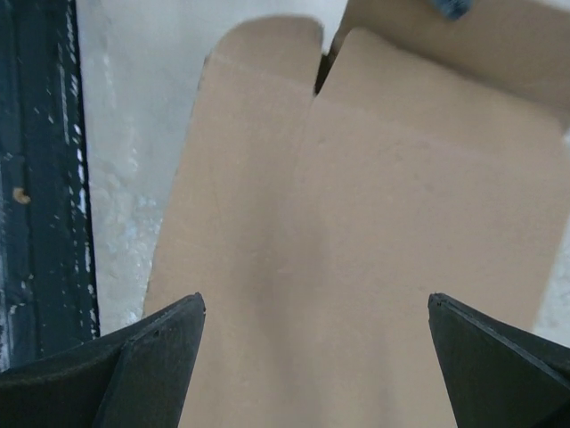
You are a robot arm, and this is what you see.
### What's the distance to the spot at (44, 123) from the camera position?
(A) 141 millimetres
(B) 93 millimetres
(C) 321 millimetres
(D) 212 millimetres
(C)

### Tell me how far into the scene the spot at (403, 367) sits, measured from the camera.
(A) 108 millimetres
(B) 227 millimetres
(B)

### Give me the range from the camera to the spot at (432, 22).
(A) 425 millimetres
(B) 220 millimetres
(B)

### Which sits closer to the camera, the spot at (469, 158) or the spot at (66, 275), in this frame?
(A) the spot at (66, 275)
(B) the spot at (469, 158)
(B)

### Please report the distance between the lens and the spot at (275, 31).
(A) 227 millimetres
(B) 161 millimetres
(A)

